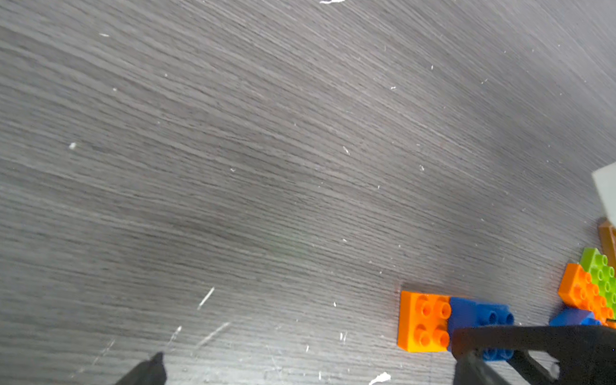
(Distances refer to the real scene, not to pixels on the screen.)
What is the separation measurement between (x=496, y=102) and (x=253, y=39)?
0.684 feet

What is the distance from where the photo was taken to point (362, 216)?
0.190 m

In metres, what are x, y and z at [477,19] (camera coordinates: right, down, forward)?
(0.139, -0.132, 0.266)

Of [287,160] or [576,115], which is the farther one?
[576,115]

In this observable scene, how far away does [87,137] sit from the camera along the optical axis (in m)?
0.129

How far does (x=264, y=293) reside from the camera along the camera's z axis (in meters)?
0.156

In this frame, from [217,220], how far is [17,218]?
0.245 ft

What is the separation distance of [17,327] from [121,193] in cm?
5.8

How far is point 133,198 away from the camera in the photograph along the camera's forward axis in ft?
0.440

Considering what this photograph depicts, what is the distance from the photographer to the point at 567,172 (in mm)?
310

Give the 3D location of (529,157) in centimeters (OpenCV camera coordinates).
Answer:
(19.4, -2.8, 28.1)

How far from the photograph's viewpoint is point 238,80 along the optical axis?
163 millimetres

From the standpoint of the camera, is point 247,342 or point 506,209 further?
point 506,209

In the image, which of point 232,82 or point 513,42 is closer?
point 232,82

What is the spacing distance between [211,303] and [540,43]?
36.2 cm

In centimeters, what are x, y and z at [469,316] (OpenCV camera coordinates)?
(9.8, 7.1, 19.1)

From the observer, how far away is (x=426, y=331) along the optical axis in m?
0.189

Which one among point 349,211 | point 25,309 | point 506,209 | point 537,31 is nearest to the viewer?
point 25,309

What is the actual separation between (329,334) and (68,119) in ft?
0.512

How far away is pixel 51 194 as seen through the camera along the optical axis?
4.76 inches

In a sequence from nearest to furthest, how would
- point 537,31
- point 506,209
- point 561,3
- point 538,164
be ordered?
point 506,209 → point 538,164 → point 537,31 → point 561,3

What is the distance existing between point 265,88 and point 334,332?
131mm

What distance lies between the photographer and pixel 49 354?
0.115m
